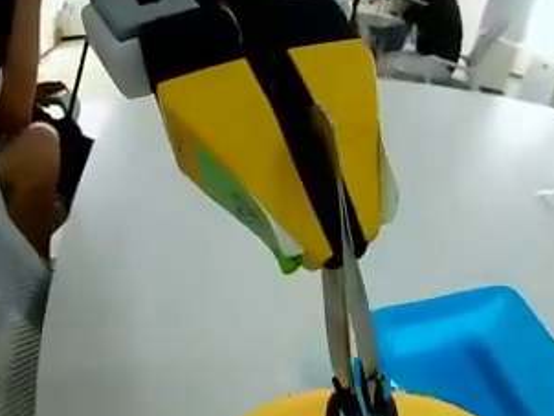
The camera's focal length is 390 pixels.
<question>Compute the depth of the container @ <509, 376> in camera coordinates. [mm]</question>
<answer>213 millimetres</answer>
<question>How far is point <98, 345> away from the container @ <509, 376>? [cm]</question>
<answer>27.8 centimetres</answer>
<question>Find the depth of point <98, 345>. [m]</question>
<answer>0.225 metres</answer>
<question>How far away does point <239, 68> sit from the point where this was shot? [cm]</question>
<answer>8.0 centimetres</answer>
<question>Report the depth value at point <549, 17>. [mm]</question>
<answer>3232 millimetres</answer>
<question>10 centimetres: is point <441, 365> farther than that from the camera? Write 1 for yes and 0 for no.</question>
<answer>1</answer>
